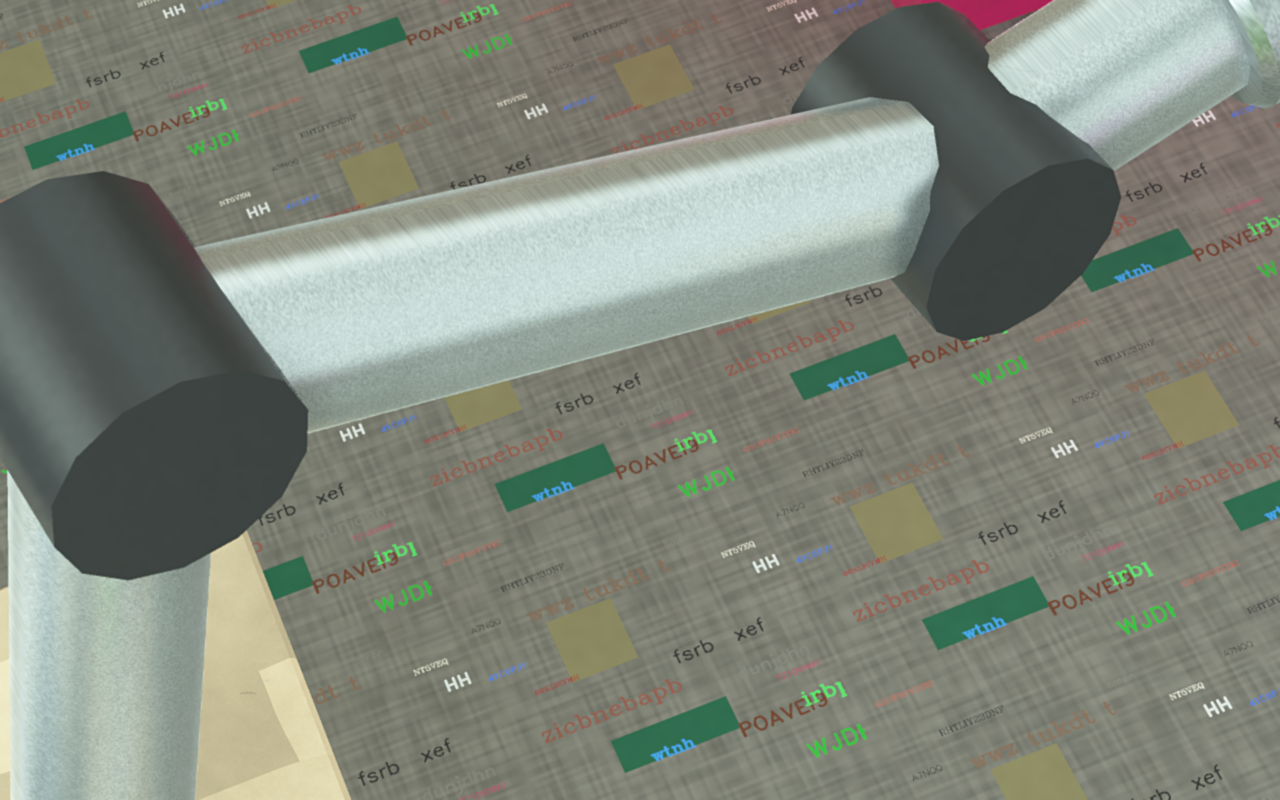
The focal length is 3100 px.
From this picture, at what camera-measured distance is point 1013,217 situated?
0.696 meters

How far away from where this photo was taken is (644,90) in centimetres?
213.2

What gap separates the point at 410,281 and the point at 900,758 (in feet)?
4.052

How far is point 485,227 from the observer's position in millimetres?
632

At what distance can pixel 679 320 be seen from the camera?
665 mm

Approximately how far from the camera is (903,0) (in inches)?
83.67

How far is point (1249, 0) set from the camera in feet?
2.307

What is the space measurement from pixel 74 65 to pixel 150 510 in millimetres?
1651

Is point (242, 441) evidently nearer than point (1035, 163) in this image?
Yes

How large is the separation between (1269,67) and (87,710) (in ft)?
0.996

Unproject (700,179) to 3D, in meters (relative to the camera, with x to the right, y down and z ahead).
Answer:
(0.013, -0.047, 0.663)

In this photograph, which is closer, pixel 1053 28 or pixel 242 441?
pixel 242 441

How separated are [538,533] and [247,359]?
135.0 centimetres

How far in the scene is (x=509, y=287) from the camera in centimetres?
63.0

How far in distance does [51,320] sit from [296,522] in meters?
1.376

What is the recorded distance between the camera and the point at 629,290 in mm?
648

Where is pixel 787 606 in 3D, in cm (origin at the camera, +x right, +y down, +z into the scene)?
(9.0, 12.5, 188.1)

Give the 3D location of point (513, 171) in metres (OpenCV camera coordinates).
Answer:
(-0.086, -0.155, 2.100)

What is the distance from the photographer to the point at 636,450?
1958 millimetres

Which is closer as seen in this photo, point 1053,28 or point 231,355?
point 231,355

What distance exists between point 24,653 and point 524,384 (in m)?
1.354
